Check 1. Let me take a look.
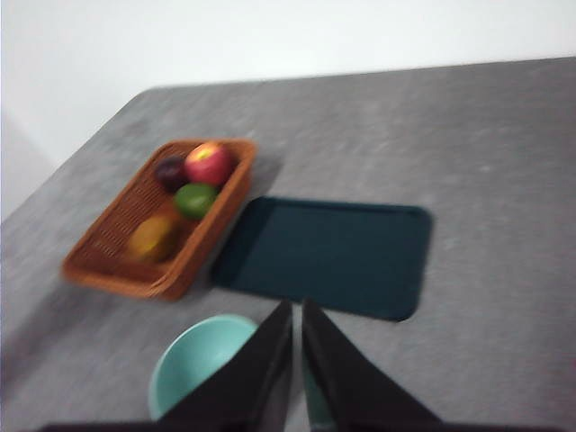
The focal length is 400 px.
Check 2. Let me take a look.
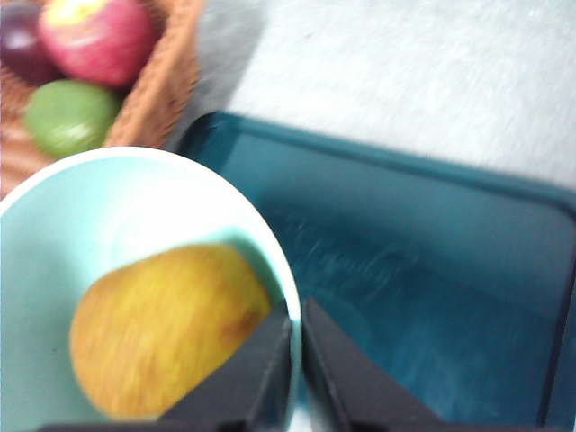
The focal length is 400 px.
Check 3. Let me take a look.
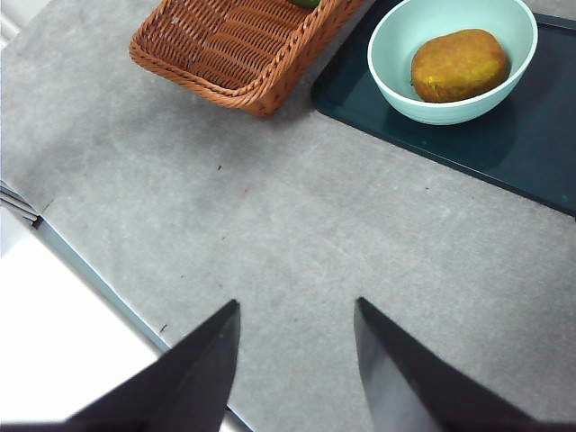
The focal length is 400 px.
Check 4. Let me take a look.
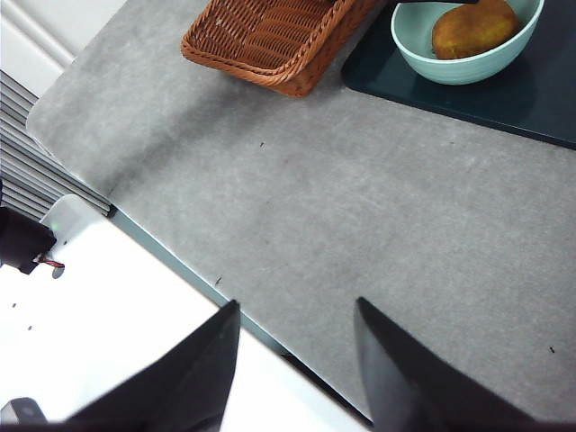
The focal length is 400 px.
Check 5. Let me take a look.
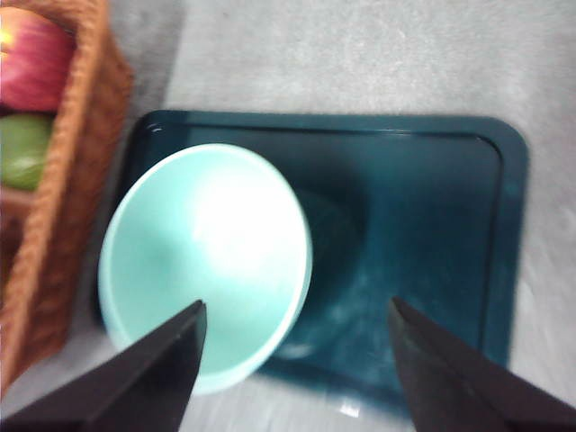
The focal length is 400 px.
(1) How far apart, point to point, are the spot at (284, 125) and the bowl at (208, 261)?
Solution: Approx. 0.102 m
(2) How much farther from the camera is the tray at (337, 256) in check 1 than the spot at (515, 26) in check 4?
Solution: 0.164 m
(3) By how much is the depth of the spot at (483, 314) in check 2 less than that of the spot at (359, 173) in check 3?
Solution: 0.135 m
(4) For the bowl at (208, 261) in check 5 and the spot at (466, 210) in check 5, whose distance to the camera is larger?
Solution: The bowl at (208, 261) in check 5
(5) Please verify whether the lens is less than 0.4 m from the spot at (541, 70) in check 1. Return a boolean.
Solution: False
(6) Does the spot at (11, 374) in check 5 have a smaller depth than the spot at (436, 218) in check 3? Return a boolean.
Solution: True
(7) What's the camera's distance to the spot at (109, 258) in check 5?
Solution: Approx. 0.227 m
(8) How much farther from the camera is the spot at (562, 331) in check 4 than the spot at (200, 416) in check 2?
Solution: 0.197 m
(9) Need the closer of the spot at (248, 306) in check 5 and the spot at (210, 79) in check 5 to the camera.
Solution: The spot at (248, 306) in check 5
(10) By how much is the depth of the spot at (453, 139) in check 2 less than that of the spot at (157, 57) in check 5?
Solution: 0.069 m
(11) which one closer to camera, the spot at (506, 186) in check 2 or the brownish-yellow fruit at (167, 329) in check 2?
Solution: The brownish-yellow fruit at (167, 329) in check 2
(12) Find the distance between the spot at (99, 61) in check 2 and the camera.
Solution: Approx. 0.261 m
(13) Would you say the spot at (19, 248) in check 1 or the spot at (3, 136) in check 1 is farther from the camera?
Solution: The spot at (3, 136) in check 1
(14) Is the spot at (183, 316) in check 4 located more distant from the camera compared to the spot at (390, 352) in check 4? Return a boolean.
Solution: True
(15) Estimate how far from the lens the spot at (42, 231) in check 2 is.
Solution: Approx. 0.149 m
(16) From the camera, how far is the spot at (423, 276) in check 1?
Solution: Approx. 0.452 m
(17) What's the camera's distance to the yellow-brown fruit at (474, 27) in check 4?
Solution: Approx. 0.342 m
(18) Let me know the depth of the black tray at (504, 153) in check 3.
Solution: Approx. 0.315 m
